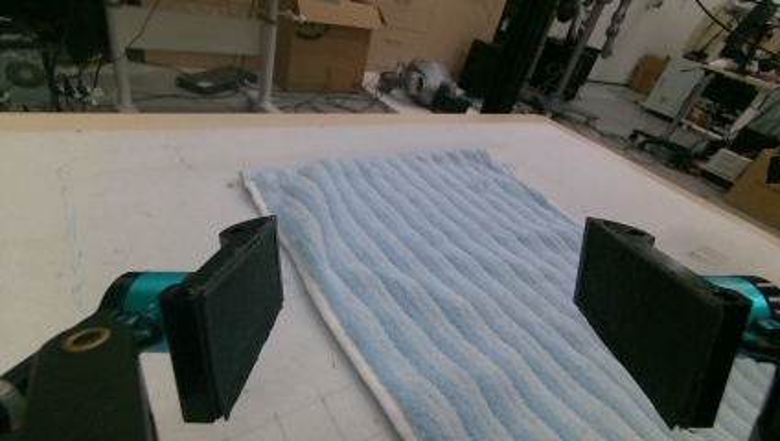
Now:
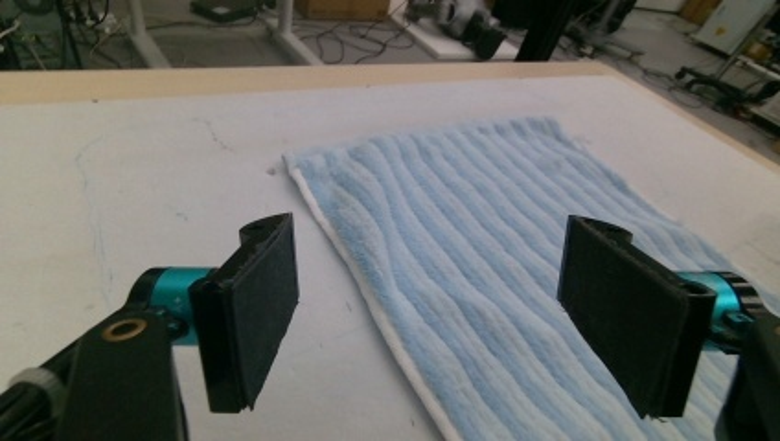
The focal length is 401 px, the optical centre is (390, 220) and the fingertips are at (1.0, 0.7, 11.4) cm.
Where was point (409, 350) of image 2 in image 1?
[336, 312]
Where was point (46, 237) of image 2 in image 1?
[26, 226]
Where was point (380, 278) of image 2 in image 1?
[314, 257]
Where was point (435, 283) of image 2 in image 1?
[364, 265]
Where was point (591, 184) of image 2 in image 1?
[515, 200]
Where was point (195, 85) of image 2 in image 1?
[169, 123]
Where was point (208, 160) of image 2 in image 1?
[175, 176]
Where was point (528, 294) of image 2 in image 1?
[447, 276]
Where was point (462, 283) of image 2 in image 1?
[389, 267]
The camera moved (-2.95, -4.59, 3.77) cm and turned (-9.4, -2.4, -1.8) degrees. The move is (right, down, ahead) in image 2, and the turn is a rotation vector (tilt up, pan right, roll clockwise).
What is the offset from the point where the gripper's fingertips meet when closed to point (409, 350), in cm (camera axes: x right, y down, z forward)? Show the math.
In image 1: (336, 312)
Lens distortion: small
With the camera's turn undone = (336, 312) rotated by (9.4, 2.4, 1.8) degrees = (352, 243)
Disparity in y = 243 - 350 = -107 px
Pixels from centre = 243 - 220 = 23 px
Depth = (focal length × move down - pixels from centre × move ahead) / disparity = (401 × (-4.59) - 23 × 3.77) / (-107) = (-1840.59 - 86.71) / (-107) = -1927.3 / (-107) = 18.0 cm
Right of the camera = (x - centre x) × depth / focal length = (409 - 390) × 18.0 / 401 = 0.9 cm
Down from the camera = (y - centre y) × depth / focal length = (350 - 220) × 18.0 / 401 = 5.8 cm
Offset = (right, down, depth) - fingertips = (0.9, 5.8, 18.0) - (1.0, 0.7, 11.4) = (-0.1, 5.1, 6.6) cm
Between the fingers? no
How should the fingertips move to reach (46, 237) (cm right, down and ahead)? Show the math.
In image 1: (26, 226)
Lens distortion: small
With the camera's turn undone = (26, 226) rotated by (9.4, 2.4, 1.8) degrees = (52, 150)
Disparity in y = 150 - 237 = -87 px
Pixels from centre = 150 - 220 = -70 px
Depth = (focal length × move down - pixels from centre × move ahead) / disparity = (401 × (-4.59) - (-70) × 3.77) / (-87) = (-1840.59 - (-263.9)) / (-87) = -1576.69 / (-87) = 18.1 cm
Right of the camera ≈ -15.7 cm
Down from the camera ≈ 0.8 cm
Offset = (right, down, depth) - fingertips = (-15.7, 0.8, 18.1) - (1.0, 0.7, 11.4) = (-16.7, 0.1, 6.7) cm
Between the fingers? no
